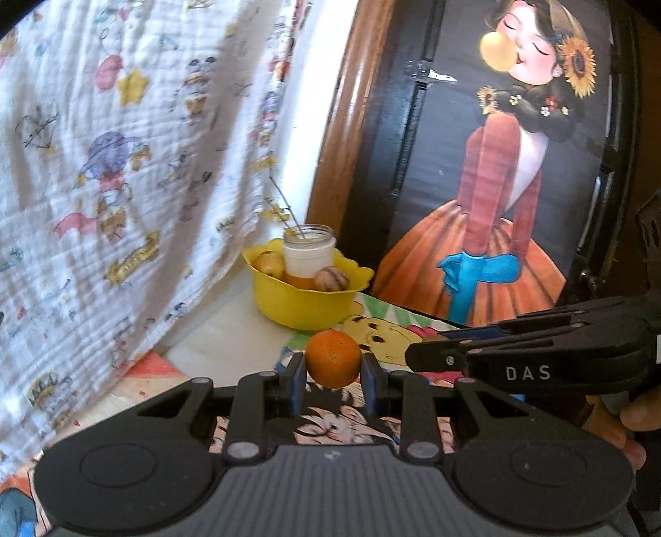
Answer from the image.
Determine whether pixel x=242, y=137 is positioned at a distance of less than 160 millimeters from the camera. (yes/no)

no

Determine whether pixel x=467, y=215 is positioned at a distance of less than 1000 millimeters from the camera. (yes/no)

yes

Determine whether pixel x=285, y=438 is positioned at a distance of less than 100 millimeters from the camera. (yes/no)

no

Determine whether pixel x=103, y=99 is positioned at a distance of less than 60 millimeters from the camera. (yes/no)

no

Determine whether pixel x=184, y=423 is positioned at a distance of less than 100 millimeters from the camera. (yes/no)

yes

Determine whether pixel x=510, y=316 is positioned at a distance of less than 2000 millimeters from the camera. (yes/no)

yes

